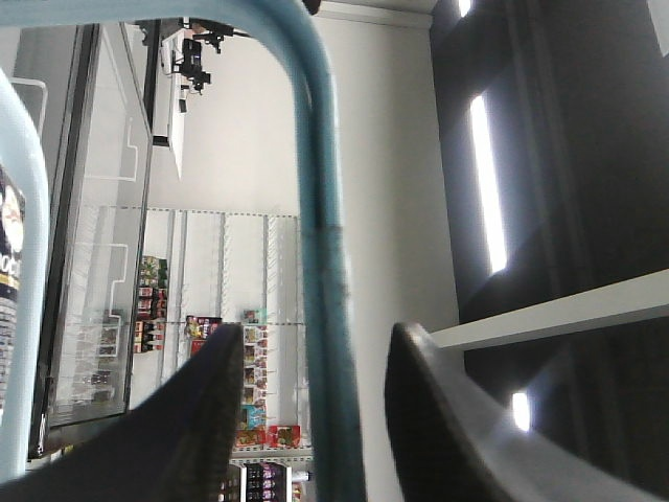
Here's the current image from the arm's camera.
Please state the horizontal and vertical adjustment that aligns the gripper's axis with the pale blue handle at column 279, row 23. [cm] 1.0 cm left / 7.2 cm up.
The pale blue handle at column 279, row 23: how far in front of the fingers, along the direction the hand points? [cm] Roughly 3.1 cm.
